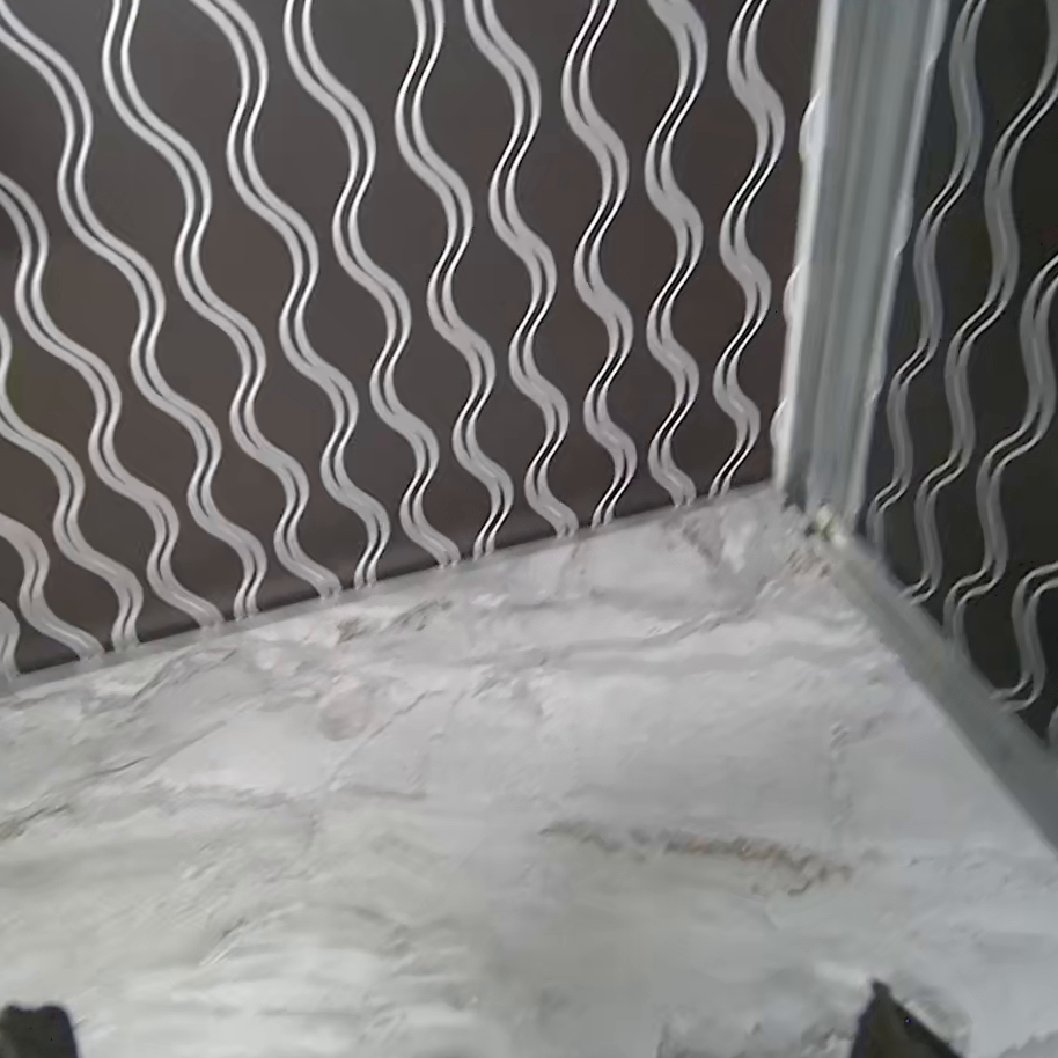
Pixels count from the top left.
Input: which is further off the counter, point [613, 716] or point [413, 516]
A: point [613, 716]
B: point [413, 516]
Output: B: point [413, 516]
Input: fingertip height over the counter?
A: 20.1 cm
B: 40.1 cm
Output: A: 20.1 cm
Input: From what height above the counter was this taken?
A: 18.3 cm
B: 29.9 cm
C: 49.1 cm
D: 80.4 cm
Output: B: 29.9 cm
